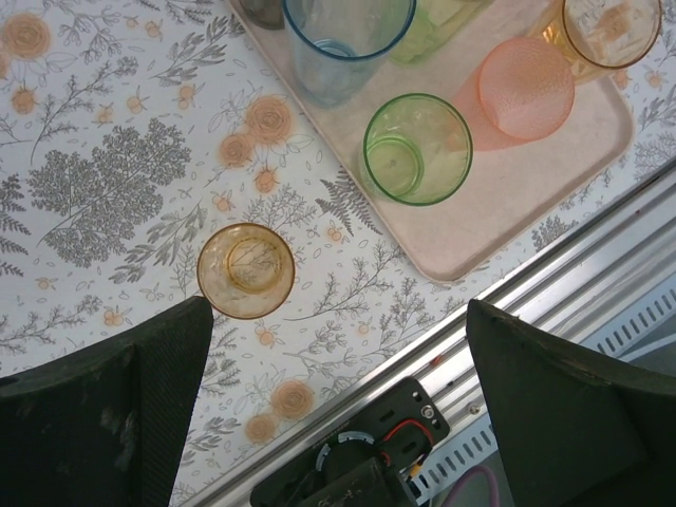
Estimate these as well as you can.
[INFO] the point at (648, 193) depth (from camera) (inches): 16.9
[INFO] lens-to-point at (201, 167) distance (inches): 15.0
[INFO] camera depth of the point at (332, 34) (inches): 15.0
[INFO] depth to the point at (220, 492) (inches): 15.6
